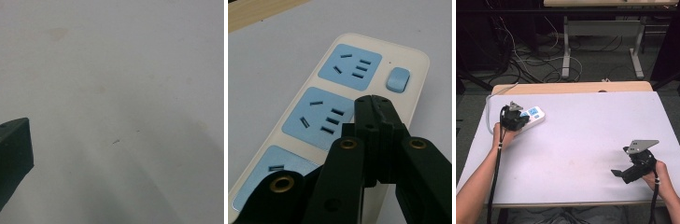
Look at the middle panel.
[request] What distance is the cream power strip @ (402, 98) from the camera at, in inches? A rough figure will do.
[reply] 5 inches
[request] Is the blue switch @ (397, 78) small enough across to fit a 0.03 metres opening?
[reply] yes
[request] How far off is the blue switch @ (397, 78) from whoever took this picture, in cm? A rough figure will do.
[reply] 13 centimetres
